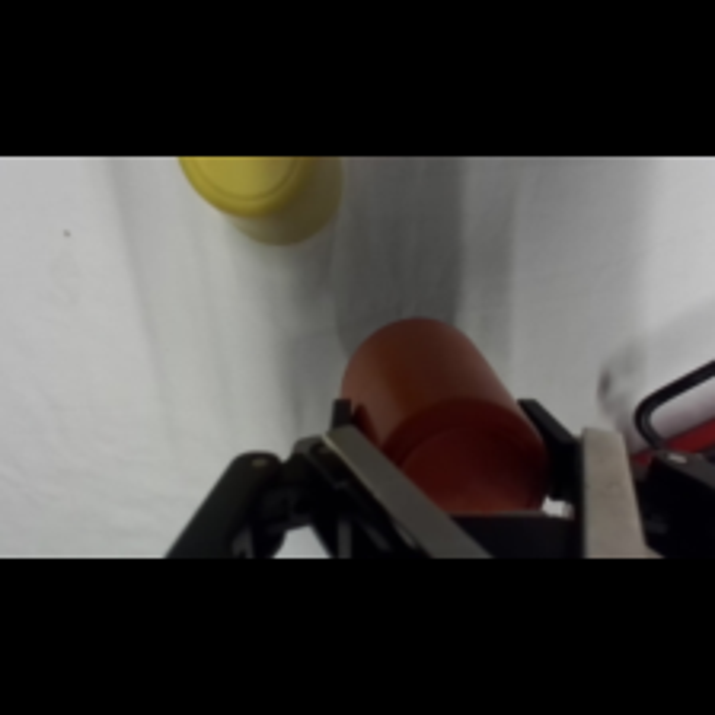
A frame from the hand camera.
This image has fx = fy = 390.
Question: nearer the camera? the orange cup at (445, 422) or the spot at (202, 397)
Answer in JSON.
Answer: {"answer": "orange cup at (445, 422)"}

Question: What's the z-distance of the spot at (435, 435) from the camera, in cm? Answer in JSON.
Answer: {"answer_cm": 11.2}

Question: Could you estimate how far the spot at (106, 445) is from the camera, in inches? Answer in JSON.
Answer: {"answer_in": 10.5}

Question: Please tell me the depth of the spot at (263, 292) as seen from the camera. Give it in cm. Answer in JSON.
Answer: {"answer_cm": 24.3}

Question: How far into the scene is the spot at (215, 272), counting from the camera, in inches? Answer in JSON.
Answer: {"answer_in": 9.4}

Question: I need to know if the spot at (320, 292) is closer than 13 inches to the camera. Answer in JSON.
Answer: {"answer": true}

